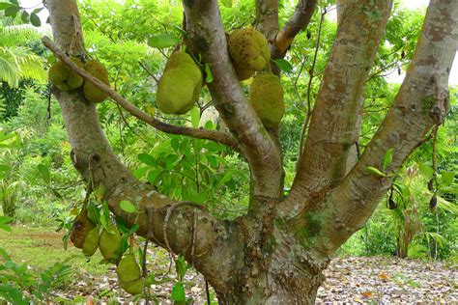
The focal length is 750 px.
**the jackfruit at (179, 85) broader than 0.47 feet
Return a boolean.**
True

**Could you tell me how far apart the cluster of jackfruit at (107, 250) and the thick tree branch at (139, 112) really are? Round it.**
~3 feet.

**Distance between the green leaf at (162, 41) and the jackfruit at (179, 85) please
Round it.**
~1 foot.

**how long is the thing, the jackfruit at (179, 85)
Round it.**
~1 foot.

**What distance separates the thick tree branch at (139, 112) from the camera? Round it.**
~14 feet.

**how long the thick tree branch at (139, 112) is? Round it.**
~4 feet.

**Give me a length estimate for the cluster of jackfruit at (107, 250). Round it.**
~2 feet.

